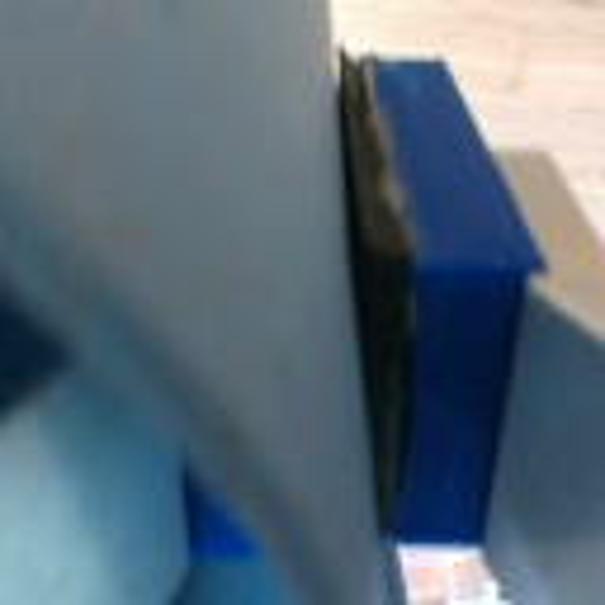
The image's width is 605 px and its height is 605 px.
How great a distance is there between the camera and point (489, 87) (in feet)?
0.944

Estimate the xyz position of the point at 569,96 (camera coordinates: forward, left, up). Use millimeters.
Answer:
(287, -130, 74)

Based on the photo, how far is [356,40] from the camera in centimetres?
27.8

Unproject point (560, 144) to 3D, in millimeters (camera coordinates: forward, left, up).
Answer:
(298, -130, 59)

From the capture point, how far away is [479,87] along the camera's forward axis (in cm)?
28.8

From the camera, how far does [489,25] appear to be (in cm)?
27.7

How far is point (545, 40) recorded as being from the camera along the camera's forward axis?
27.7cm

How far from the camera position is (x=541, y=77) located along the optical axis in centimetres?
28.4

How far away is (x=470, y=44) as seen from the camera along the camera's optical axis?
11.05 inches

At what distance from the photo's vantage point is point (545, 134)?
0.295m

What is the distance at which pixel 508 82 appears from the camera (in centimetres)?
28.6
